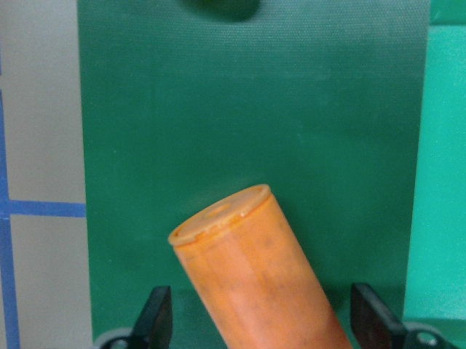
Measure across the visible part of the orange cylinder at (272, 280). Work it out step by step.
Actual size ≈ 4.4 cm
Edge pixels: (210, 313), (308, 262)
Size in the image = √((308 − 210)² + (313 − 262)²) = 110 px
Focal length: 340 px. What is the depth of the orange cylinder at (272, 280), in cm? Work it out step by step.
Depth = focal length × actual size / size in the image = 340 × 4.4 / 110 = 13.6 cm
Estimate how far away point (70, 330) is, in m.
0.242
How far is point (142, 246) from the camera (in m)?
0.157
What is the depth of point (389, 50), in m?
0.142
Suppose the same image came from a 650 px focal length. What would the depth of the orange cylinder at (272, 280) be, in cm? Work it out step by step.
Depth = focal length × actual size / size in the image = 650 × 4.4 / 110 = 26.0 cm
